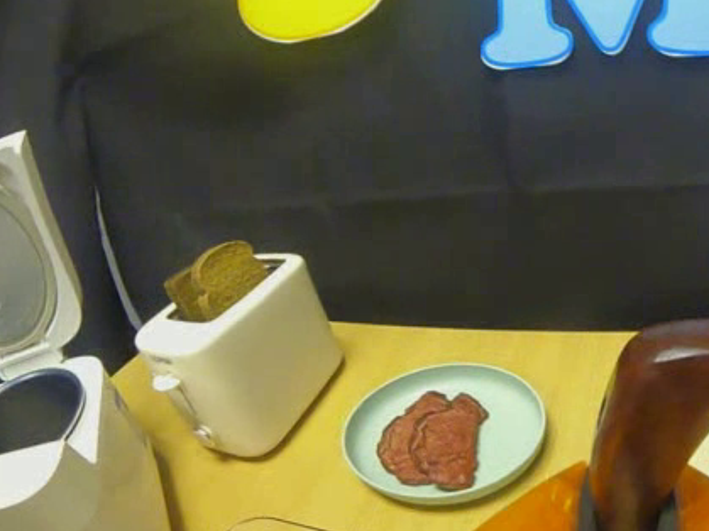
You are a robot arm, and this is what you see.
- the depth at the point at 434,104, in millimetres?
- 662 millimetres
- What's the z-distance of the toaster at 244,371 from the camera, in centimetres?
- 54.6 centimetres
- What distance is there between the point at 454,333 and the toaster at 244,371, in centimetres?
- 29.7 centimetres
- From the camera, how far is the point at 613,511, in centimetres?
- 10.1 centimetres
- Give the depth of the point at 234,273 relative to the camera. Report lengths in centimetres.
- 58.1 centimetres
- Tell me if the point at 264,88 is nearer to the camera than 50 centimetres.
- No
